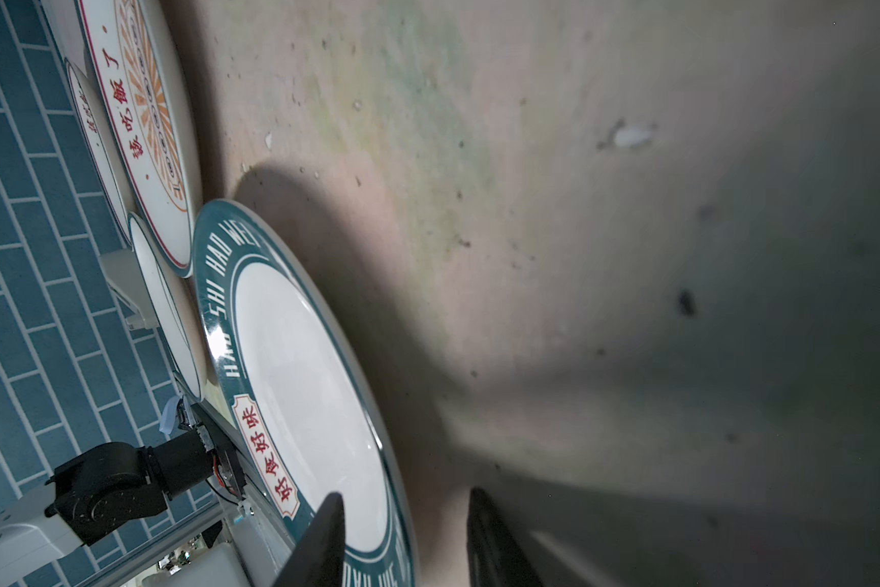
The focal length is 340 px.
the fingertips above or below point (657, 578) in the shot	above
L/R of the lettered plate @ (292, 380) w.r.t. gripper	left
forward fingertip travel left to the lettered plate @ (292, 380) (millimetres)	66
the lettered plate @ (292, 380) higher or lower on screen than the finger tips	higher
